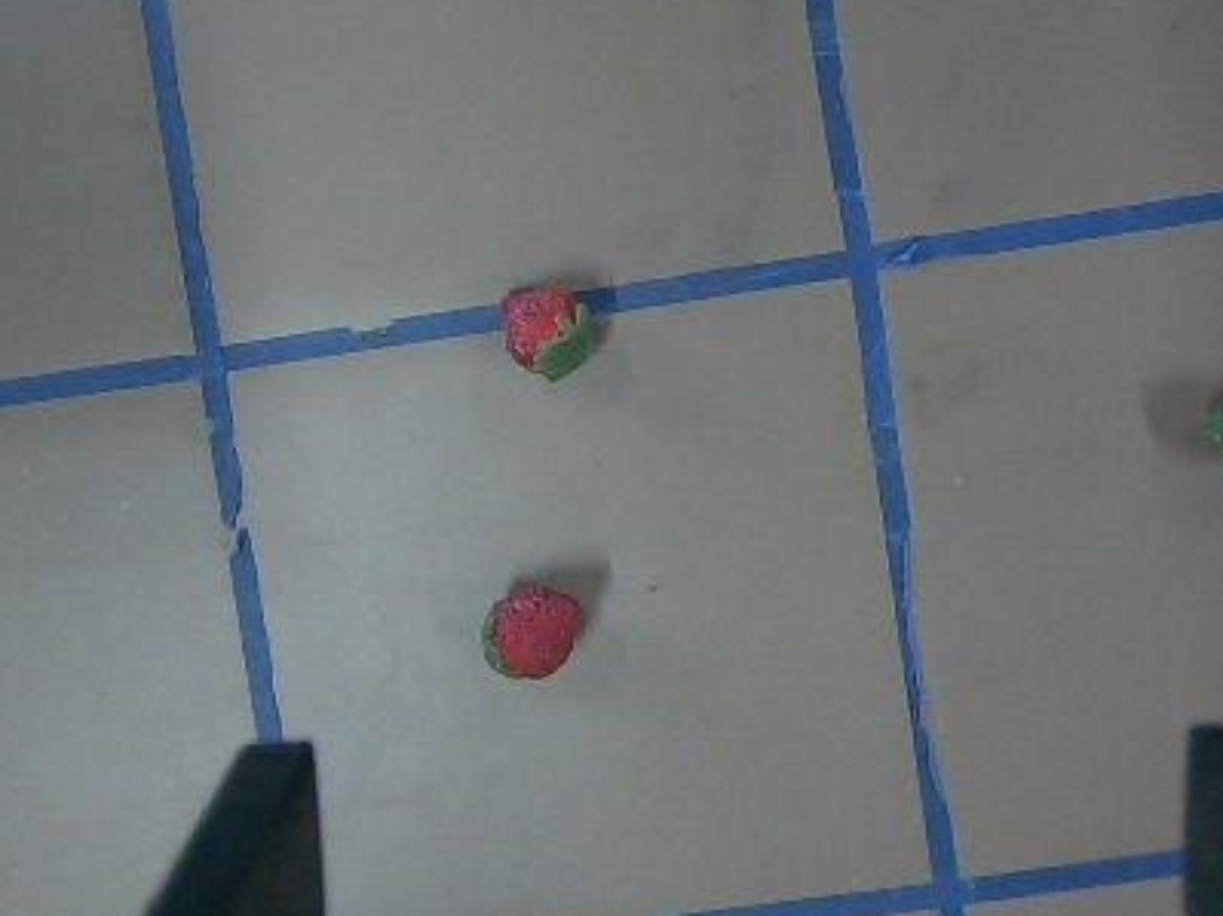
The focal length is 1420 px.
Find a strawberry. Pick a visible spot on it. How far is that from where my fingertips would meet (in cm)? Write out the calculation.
Where the fingertips would meet: at (743, 767), depth ≈ 16.0 cm
Strawberry: at (553, 329), depth ≈ 50.0 cm
Ahead = object depth − fingertip depth = 50.0 − 16.0 = 34.0 cm
Right of the fingertips ≈ -4.1 cm
Down from the fingertips ≈ -3.2 cm
Straight-line distance = √(ahead² + right² + down²) = √(34.0² + (-4.1)² + (-3.2)²) = 34.4 cm
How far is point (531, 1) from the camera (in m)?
0.521
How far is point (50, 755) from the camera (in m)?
0.539
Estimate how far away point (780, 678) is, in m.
0.528
